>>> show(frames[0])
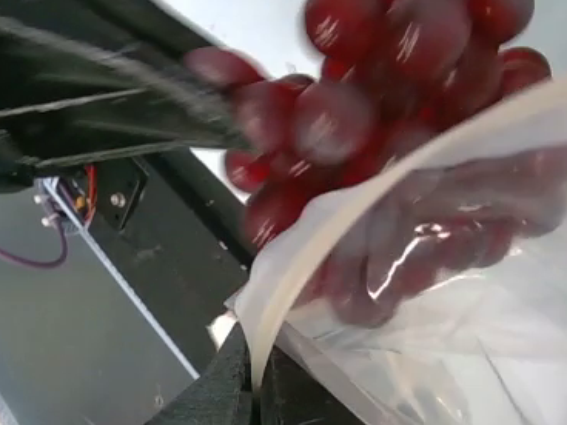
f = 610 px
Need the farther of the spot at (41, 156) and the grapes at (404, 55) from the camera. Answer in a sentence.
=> Out of the spot at (41, 156) and the grapes at (404, 55), the one further from the camera is the spot at (41, 156).
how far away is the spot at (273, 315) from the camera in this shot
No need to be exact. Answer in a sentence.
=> The spot at (273, 315) is at a depth of 124 mm.
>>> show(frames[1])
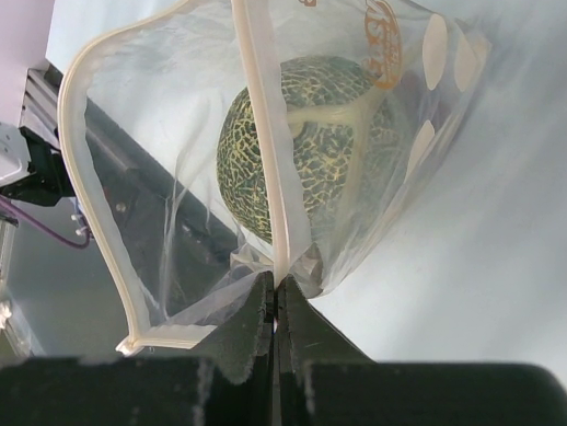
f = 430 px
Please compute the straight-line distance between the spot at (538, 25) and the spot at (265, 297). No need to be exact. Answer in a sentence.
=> The segment joining the spot at (538, 25) and the spot at (265, 297) has a length of 285 mm.
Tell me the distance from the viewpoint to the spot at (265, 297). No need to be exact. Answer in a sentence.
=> The distance from the camera to the spot at (265, 297) comes out to 116 mm.
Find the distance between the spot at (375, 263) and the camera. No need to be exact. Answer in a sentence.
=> From where the picture was taken, the spot at (375, 263) is about 369 mm away.
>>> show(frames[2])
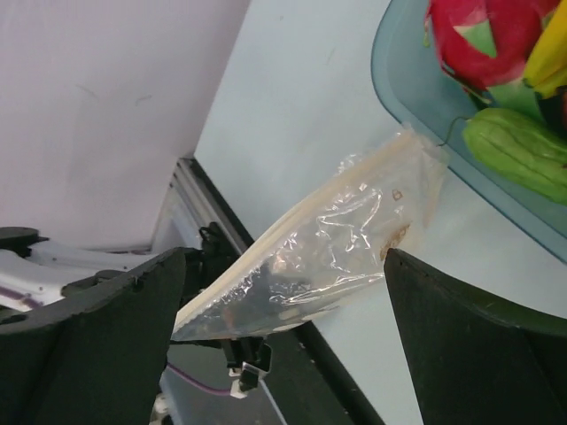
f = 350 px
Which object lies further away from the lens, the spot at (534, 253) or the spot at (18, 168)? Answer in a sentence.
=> Of the pair the spot at (534, 253) and the spot at (18, 168), the one farther out is the spot at (18, 168).
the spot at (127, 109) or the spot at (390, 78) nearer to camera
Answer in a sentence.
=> Depth-wise, of the spot at (127, 109) and the spot at (390, 78), the nearer is the spot at (390, 78).
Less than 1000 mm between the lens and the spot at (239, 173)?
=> yes
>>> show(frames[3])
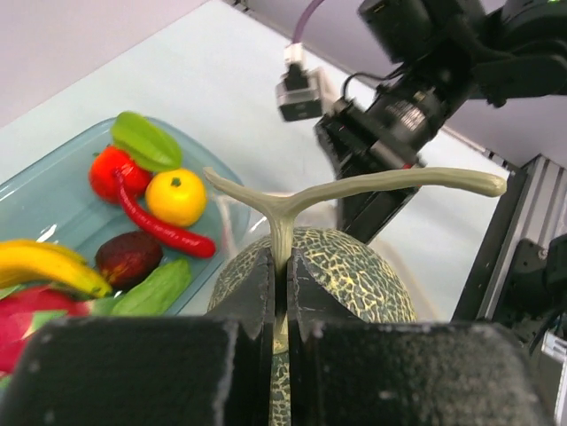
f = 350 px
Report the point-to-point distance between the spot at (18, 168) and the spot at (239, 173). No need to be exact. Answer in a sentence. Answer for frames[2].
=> The Euclidean distance from the spot at (18, 168) to the spot at (239, 173) measures 410 mm.
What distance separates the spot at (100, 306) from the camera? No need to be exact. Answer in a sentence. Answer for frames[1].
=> The depth at the spot at (100, 306) is 667 mm.
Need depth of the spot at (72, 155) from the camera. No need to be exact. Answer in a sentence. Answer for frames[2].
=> The camera sees the spot at (72, 155) at a depth of 671 mm.
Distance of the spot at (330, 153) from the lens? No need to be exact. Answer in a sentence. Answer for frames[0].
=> Along the camera's viewing axis, the spot at (330, 153) is 160 mm out.
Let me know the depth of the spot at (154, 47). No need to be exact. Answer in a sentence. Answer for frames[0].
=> The depth of the spot at (154, 47) is 162 mm.
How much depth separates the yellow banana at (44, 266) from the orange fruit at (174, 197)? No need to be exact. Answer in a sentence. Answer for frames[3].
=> The depth of the orange fruit at (174, 197) exceeds that of the yellow banana at (44, 266) by 76 mm.
